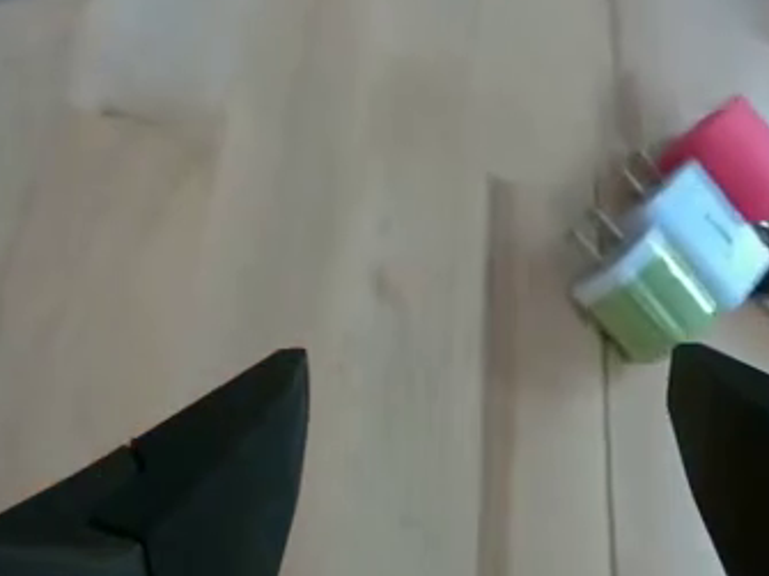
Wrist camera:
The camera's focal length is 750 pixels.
If this photo were flipped horizontally, which side would the green charger near column 648, row 301 be on, left or right?
Left
Dragging the green charger near column 648, row 301 to the right in the image: toward the centre or away from the centre?
Away from the centre
